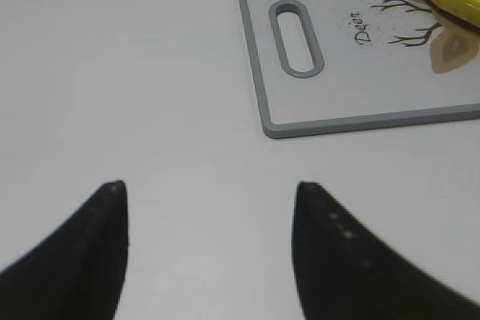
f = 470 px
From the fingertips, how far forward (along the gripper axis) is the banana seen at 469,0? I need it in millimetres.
339
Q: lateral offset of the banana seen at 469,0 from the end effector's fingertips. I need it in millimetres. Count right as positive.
244
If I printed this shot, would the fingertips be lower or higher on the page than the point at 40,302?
higher
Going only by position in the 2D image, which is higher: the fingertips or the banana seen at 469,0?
the banana seen at 469,0
